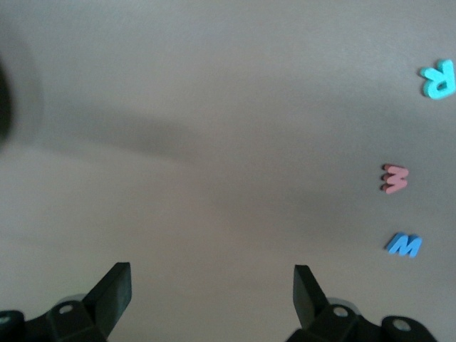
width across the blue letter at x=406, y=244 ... 3.8 cm.
